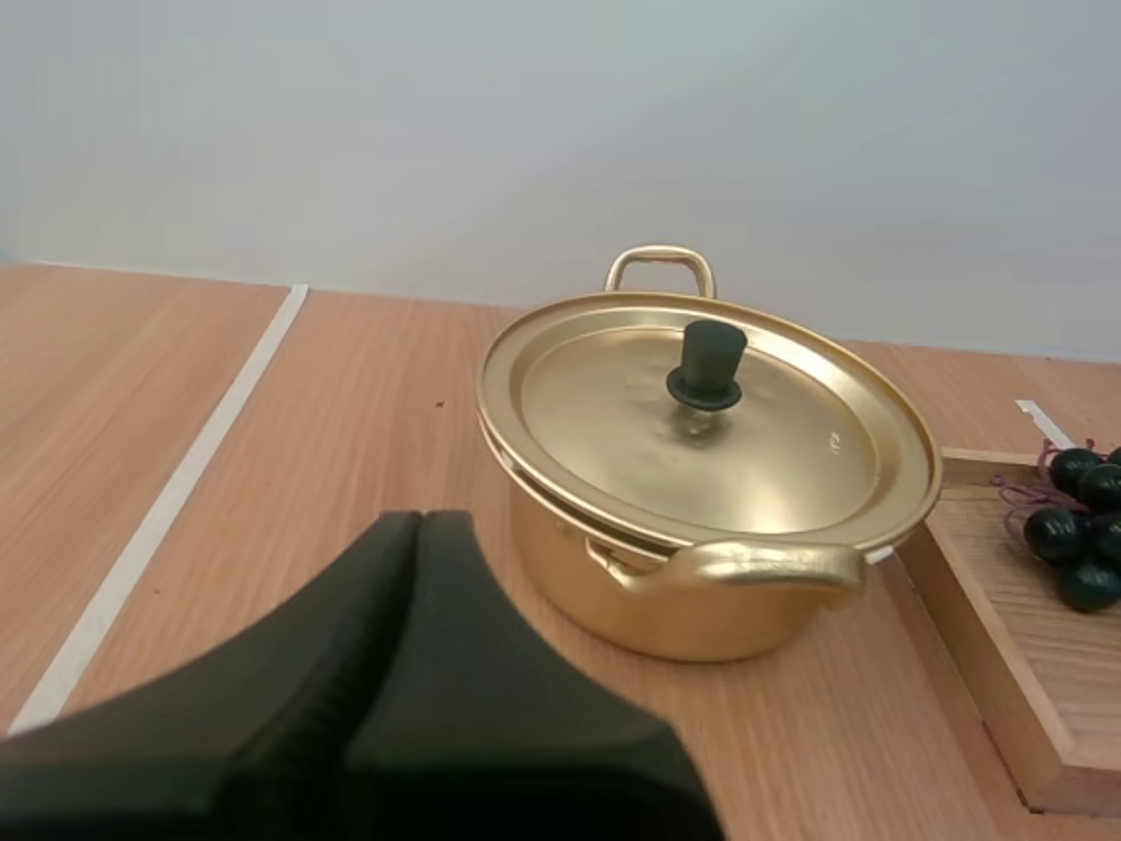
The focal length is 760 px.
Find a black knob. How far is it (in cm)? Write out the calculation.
Pixel: (706, 362)
Endpoints: (701, 410), (711, 320)
Apparent span = sqrt((711 - 701)**2 + (410 - 320)**2) = 91 px
Real span ~ 3.4 cm
Distance from the camera = focal length * real span / apparent span = 760 * 3.4 / 91 = 28.4 cm
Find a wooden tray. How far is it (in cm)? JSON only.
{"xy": [1015, 675], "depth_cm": 24.7}
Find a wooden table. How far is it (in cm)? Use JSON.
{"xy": [60, 399], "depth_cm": 37.1}
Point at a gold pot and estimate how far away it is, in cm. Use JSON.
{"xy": [706, 580], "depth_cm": 19.5}
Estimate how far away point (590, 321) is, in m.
0.332
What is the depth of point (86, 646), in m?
0.254
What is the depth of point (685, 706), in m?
0.254
